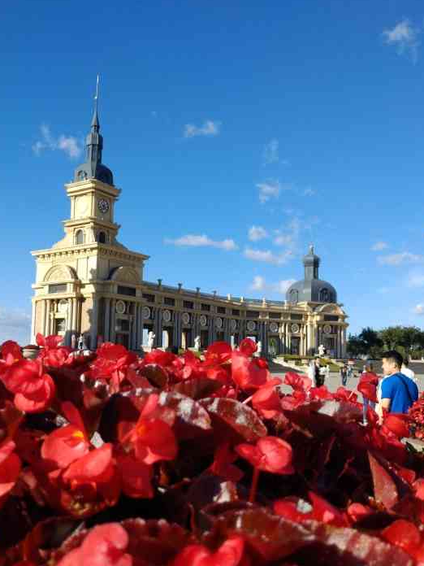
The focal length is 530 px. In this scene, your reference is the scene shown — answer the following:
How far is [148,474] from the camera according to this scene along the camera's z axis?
43.0 inches

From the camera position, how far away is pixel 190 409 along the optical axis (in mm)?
1361

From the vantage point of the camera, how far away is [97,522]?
1122 millimetres

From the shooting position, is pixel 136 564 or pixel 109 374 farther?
pixel 109 374

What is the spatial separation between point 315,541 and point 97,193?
195 feet

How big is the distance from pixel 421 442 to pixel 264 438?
9988mm

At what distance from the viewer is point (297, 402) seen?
6.87 feet

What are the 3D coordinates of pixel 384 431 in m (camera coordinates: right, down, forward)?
(0.68, 0.58, 2.06)

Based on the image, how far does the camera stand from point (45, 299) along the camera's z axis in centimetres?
5565

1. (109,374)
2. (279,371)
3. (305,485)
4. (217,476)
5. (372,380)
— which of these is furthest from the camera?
(279,371)

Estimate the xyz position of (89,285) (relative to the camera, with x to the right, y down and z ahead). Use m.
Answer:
(-12.42, 0.23, 53.39)

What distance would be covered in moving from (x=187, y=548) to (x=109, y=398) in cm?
56

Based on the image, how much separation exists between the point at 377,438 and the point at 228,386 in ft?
1.85

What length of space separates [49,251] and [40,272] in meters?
2.65

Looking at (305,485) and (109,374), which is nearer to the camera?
(305,485)

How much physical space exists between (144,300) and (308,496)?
185ft

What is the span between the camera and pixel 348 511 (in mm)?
1309

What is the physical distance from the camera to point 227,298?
76.1 metres

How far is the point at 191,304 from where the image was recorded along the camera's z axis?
69.5m

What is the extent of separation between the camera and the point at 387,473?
1.46 m

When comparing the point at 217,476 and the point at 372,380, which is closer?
the point at 217,476

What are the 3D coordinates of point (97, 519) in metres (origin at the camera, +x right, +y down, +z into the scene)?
(-0.25, 0.52, 1.13)

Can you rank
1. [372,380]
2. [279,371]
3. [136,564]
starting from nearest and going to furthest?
[136,564] → [372,380] → [279,371]
